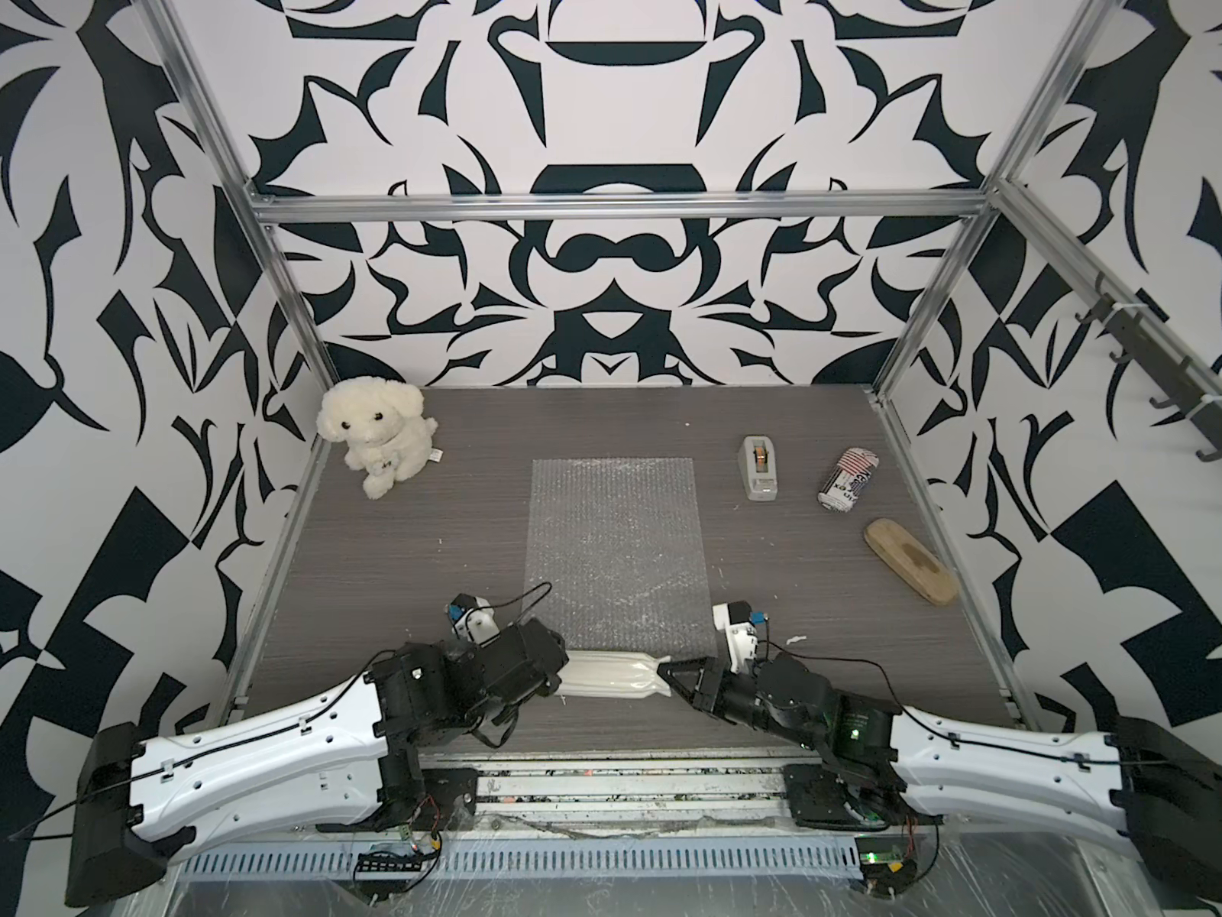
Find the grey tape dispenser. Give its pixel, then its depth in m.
(759, 456), 1.057 m
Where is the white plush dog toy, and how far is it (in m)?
(391, 439), 0.997 m
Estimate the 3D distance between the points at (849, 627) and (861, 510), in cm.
21.8
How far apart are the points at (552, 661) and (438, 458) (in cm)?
63.0
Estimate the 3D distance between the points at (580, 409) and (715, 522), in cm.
40.5
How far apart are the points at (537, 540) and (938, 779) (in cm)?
63.0
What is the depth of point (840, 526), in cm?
102.1
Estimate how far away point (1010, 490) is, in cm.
91.3
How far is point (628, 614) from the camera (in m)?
0.915
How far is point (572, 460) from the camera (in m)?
1.096
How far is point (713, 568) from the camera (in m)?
0.972
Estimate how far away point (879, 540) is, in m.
0.972
